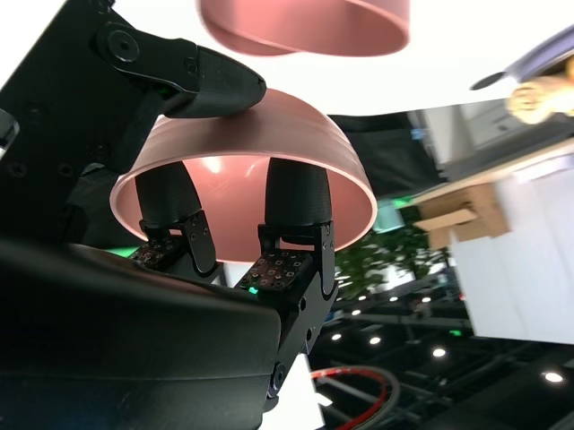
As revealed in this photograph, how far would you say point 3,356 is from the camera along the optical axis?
4.7 centimetres

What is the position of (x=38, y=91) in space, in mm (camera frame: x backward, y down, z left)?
(-62, -22, 45)

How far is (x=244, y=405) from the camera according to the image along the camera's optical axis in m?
0.084

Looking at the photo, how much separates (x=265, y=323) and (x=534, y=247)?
2.340 metres

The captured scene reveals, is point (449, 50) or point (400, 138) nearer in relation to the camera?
point (449, 50)

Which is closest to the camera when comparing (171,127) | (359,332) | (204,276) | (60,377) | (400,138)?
(60,377)

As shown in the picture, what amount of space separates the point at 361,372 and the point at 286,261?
192.43 inches

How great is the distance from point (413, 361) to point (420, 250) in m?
1.527

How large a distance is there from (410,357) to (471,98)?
4.507 meters

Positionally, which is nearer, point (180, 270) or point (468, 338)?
point (180, 270)

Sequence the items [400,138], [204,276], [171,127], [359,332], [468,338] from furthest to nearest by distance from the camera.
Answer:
[359,332] > [468,338] > [400,138] > [204,276] > [171,127]

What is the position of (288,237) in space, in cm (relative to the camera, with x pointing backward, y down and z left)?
(-12.6, 0.7, 0.0)

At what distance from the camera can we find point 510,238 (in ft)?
6.793

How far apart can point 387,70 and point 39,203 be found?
1.563 feet

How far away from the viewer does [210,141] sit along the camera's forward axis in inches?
4.40

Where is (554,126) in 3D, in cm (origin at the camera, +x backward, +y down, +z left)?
(-160.8, -41.8, -122.1)

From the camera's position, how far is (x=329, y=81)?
447mm

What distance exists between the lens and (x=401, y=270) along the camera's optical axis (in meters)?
4.266

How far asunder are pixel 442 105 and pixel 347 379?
460.2 cm

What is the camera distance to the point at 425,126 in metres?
1.160

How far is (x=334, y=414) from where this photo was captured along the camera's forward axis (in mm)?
4141

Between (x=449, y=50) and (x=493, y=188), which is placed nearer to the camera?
(x=449, y=50)

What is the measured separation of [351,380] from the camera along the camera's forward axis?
14.993 feet
